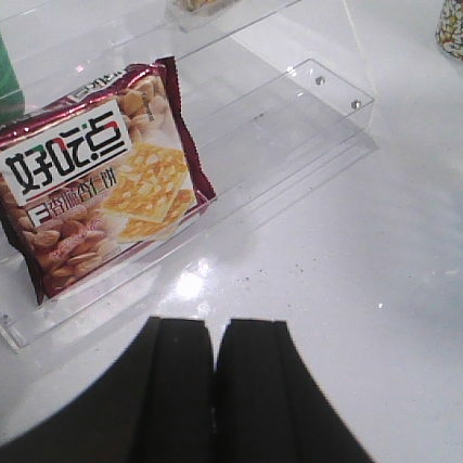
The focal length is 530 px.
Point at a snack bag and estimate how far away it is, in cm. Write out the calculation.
Location: (94, 176)
Opposite edges: (2, 222), (186, 130)
Apparent span = √((186 - 2)² + (222 - 130)²) = 206 px
Real span ≈ 13.4 cm
Distance from the camera = focal length × real span / apparent span = 530 × 13.4 / 206 = 34.5 cm
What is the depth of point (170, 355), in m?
0.10
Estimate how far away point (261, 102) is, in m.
0.51
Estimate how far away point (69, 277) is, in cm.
35.3
